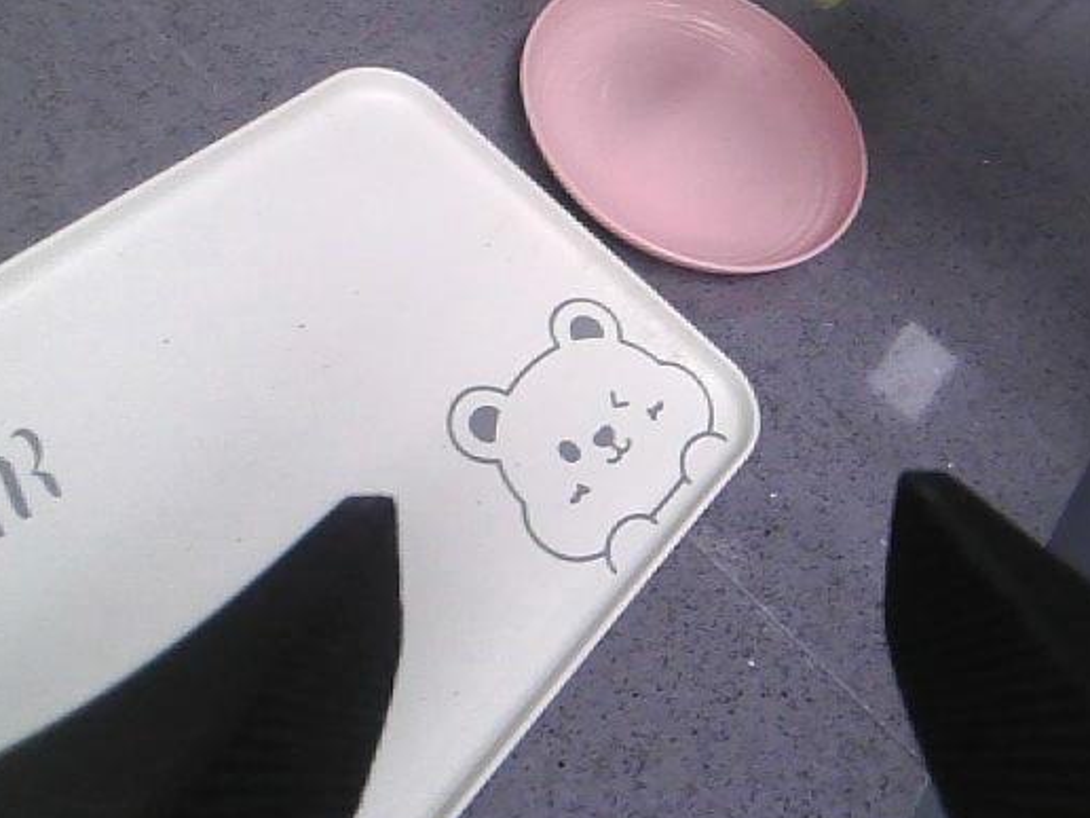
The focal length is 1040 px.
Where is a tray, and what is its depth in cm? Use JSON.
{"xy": [336, 307], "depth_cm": 45.9}
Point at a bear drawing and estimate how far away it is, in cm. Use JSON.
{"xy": [590, 438], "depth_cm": 47.0}
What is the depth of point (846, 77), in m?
0.661
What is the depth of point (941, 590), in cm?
10.2
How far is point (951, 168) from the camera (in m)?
0.652
